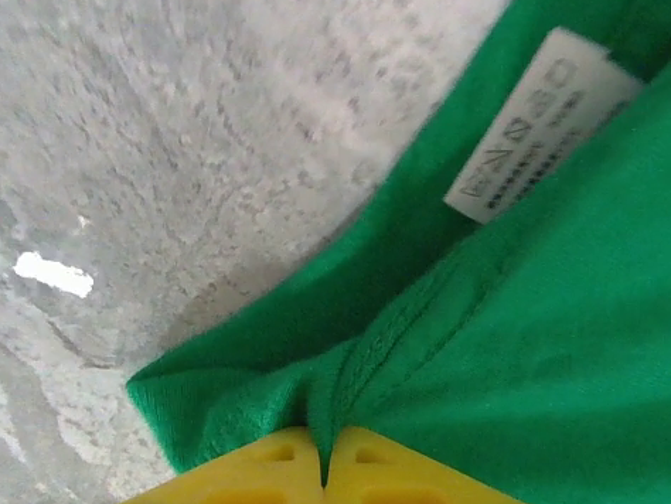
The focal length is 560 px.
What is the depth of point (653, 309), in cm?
10.4
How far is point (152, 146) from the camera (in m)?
0.088
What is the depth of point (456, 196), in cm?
9.7
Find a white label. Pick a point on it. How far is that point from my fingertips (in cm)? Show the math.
Where the fingertips would meet: at (323, 460), depth ~ 9.3 cm
White label: at (538, 123), depth ~ 9.4 cm
Forward = object depth - fingertip depth = 9.4 - 9.3 = 0.1 cm
Right of the fingertips ~ 3.7 cm
Down from the fingertips ~ -5.7 cm
Total distance = sqrt(forward**2 + right**2 + down**2) = sqrt(0.1**2 + 3.7**2 + (-5.7)**2) = 6.8 cm
